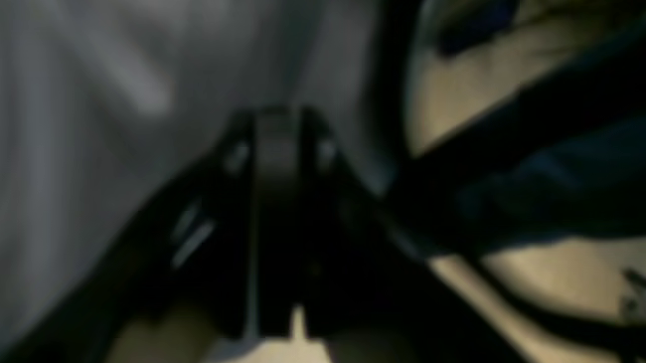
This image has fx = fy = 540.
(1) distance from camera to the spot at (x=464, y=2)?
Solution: 757 mm or so.
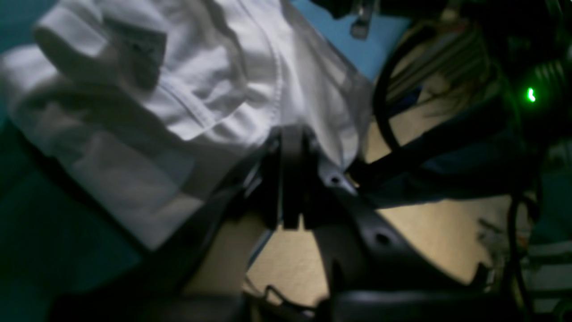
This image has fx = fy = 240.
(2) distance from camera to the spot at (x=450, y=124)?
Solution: 714 mm or so.
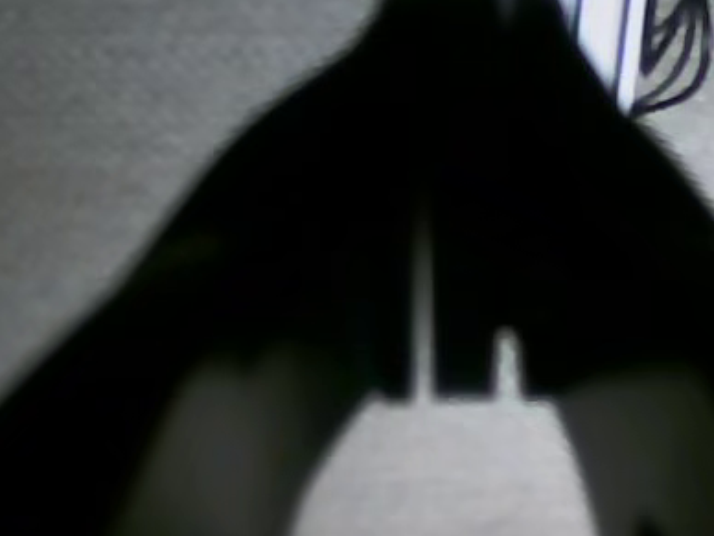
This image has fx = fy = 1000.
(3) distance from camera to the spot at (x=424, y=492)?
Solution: 1103 mm or so.
